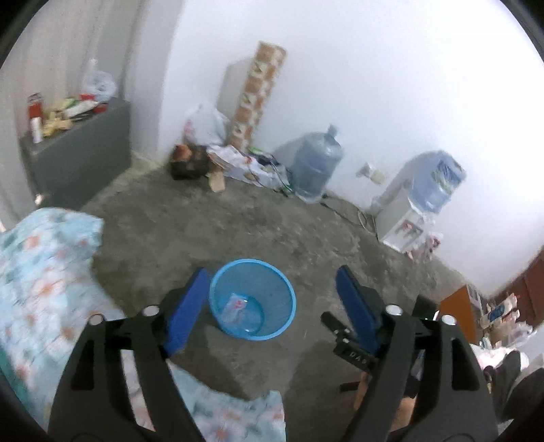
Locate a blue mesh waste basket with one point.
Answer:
(284, 289)

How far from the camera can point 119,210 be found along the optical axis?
79.2cm

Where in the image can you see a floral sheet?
(44, 272)

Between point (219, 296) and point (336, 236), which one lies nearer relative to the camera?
point (219, 296)

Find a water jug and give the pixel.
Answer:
(316,163)

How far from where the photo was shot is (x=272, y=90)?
1144 mm

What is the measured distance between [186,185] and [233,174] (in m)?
0.281

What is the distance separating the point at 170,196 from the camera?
961 mm

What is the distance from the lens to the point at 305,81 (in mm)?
1055

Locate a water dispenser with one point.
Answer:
[418, 207]

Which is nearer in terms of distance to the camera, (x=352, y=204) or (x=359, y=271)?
(x=359, y=271)

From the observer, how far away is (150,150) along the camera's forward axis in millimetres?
1013

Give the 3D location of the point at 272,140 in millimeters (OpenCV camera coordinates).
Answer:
(-9, -521, 1365)

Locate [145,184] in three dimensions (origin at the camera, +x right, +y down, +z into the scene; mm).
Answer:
(-677, -170, 952)

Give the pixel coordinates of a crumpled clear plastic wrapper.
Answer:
(236,304)

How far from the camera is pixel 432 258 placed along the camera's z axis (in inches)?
56.66

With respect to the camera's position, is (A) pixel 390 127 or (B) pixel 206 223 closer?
(B) pixel 206 223

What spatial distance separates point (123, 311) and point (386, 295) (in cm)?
124.9

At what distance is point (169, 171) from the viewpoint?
107.5cm

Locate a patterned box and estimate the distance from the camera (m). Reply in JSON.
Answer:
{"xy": [258, 95], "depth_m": 1.034}

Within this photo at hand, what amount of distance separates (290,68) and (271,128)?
17.08 inches

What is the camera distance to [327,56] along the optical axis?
918 mm

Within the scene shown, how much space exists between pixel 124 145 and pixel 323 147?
1089mm
